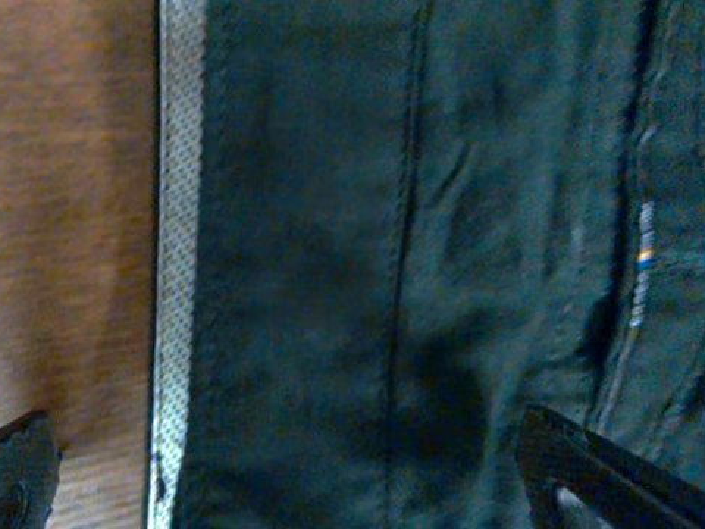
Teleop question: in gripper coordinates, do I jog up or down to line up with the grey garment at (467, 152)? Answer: up
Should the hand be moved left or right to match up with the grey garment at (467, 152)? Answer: right
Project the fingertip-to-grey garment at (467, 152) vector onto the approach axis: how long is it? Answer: 5.2 cm
